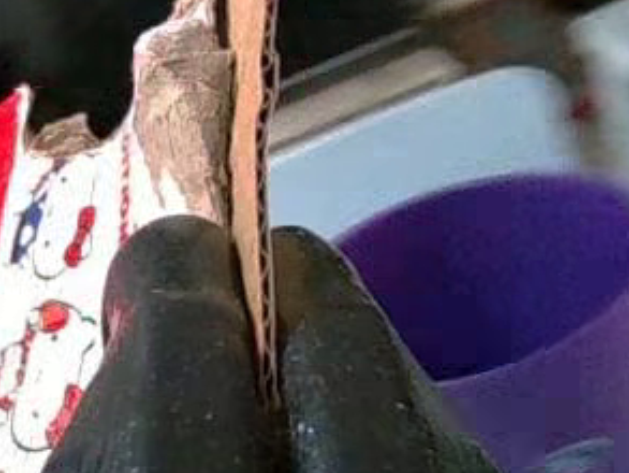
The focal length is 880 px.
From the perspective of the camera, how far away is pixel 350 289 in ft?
0.270

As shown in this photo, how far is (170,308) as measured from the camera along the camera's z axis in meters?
0.072

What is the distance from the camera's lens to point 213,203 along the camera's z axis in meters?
0.107

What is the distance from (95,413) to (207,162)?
5.6 cm

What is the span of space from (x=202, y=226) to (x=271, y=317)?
0.020m

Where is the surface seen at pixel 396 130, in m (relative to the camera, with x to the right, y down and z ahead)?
(0.078, -0.108, 0.895)

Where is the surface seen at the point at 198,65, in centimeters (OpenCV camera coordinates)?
(-1.7, -2.5, 12.4)

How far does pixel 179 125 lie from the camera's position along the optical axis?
12.1 cm

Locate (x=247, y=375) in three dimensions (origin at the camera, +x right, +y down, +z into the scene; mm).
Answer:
(-5, 11, 69)

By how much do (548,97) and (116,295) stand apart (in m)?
0.866

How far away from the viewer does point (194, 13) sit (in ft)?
0.433

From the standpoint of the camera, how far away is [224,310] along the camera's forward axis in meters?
0.074

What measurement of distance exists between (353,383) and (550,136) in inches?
34.51

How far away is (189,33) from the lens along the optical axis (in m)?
0.127

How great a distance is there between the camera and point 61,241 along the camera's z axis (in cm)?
16.6

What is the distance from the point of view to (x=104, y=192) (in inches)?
6.46

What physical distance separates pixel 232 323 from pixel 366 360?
11 mm
